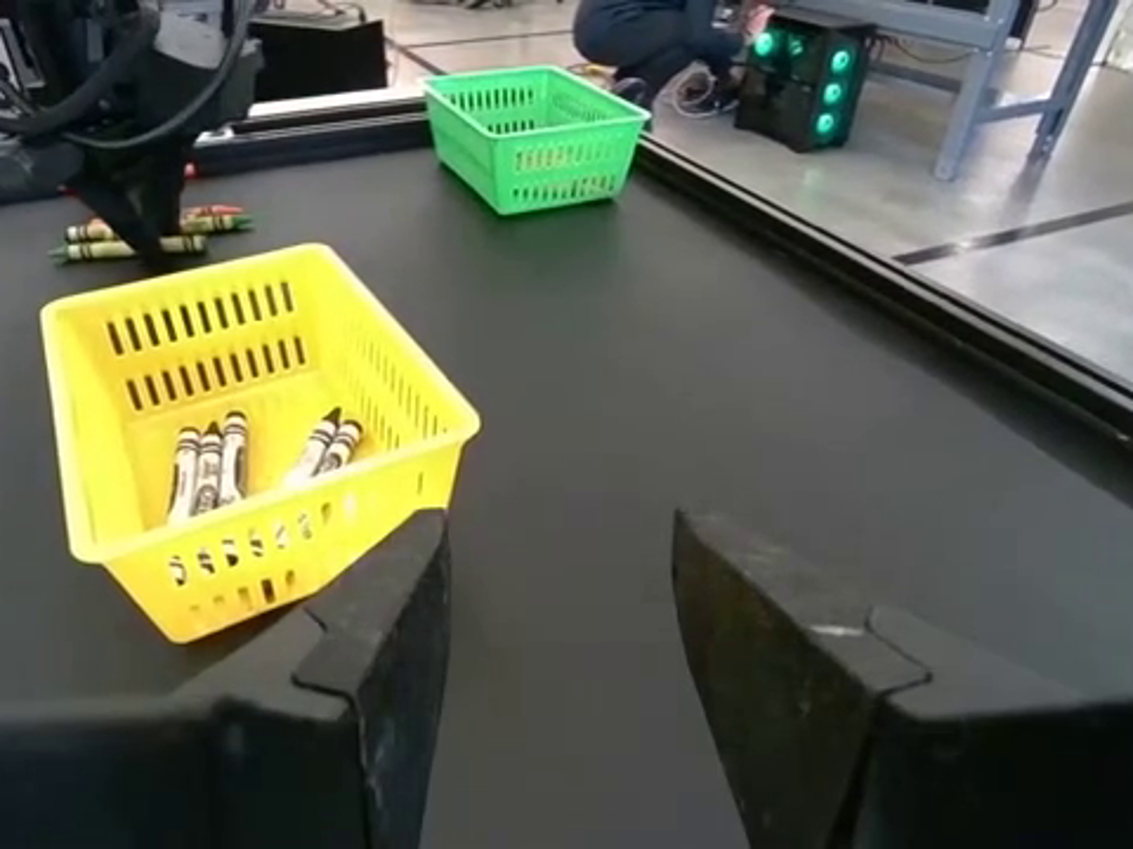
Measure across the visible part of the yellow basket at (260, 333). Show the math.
True size ≈ 11.3 cm
Opposite edges: (65, 483), (459, 395)
Size in pixels = sqrt((459 - 65)^2 + (483 - 395)^2) = 404 px
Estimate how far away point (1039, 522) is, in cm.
27.3
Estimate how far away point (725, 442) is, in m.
0.313
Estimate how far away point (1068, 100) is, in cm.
311.4
